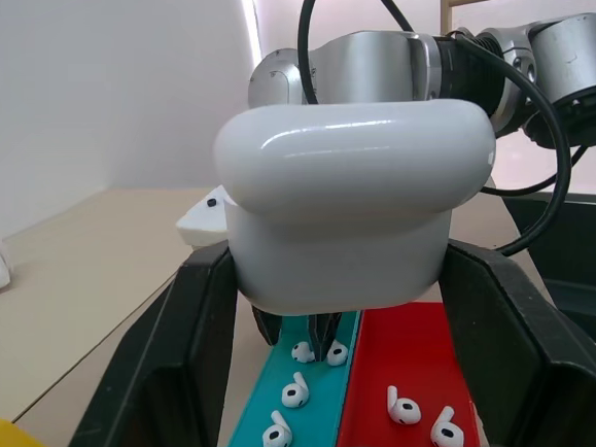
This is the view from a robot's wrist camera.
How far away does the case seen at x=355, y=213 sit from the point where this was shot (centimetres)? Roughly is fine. 8 centimetres
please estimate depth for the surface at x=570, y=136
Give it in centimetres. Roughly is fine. 25 centimetres
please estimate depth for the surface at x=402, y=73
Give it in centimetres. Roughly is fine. 23 centimetres
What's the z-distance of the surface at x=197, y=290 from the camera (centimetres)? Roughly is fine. 7 centimetres
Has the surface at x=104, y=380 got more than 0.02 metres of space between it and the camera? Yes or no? yes
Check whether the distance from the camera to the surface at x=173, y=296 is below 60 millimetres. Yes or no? no
